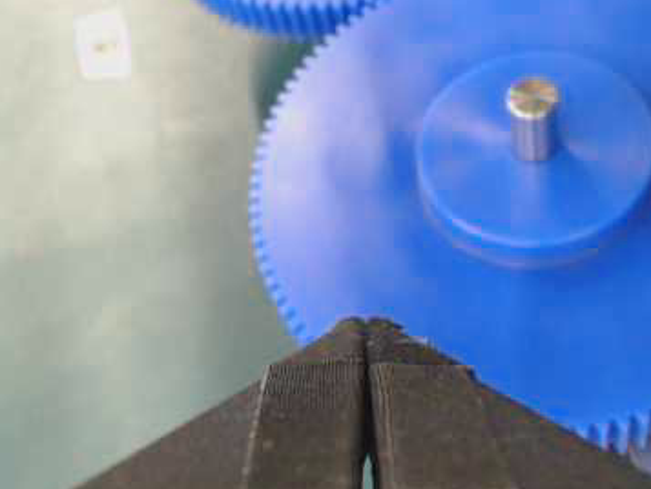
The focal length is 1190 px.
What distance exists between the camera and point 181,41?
0.41 m

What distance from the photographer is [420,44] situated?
1.059ft

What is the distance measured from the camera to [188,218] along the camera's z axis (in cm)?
36.7

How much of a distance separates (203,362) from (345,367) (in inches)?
8.40

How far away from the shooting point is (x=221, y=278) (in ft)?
1.16

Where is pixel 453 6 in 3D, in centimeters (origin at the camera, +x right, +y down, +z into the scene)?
(3.5, -6.5, 32.8)

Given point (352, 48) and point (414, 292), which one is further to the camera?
point (352, 48)

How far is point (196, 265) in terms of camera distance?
0.36 metres

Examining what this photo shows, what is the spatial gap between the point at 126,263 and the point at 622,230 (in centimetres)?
15.4

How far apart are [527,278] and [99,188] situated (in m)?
0.16

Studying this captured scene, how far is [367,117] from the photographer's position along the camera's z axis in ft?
1.03

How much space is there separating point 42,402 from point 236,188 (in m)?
0.09

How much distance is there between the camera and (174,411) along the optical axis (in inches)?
13.09

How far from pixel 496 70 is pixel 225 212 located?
4.04 inches

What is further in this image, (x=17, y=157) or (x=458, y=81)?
(x=17, y=157)

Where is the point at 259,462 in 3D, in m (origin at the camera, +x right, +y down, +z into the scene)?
(-0.006, 0.019, 0.103)

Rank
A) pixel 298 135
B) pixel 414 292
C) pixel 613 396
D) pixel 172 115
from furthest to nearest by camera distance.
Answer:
pixel 172 115, pixel 298 135, pixel 414 292, pixel 613 396

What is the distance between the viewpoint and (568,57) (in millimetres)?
302

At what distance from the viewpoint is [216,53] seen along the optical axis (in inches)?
15.77

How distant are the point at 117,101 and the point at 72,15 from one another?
4.5cm

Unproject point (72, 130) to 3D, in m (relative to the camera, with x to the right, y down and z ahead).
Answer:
(-0.083, -0.037, 0.394)

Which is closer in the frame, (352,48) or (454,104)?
(454,104)

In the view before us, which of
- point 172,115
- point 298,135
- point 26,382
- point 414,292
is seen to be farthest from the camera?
point 172,115
